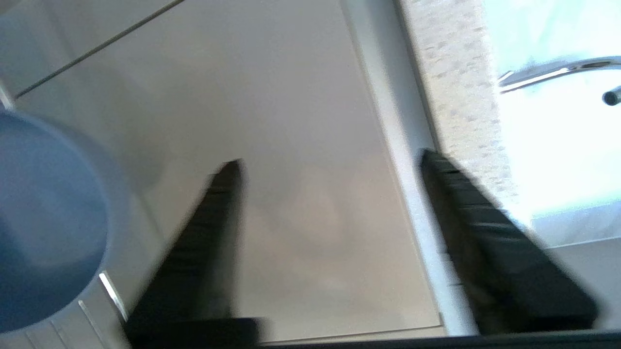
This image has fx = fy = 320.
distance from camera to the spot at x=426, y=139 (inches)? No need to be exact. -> 8
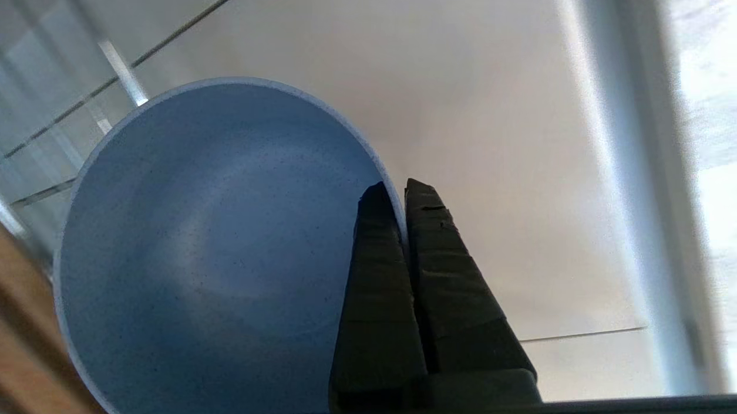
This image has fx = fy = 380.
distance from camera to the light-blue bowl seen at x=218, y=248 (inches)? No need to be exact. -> 6
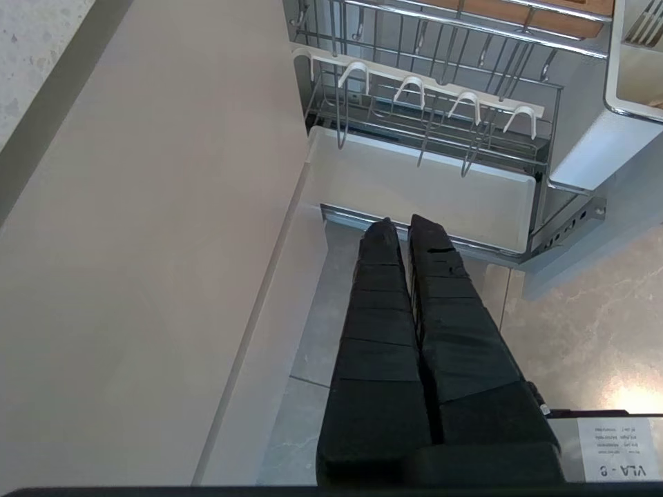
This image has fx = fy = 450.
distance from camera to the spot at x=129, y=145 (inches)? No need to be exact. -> 8
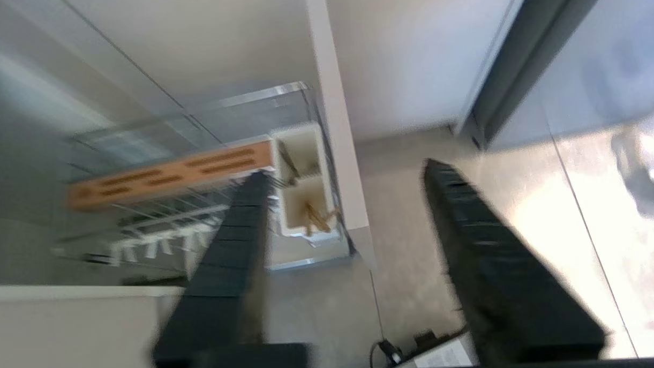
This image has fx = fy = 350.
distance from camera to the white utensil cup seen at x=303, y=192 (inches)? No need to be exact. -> 19
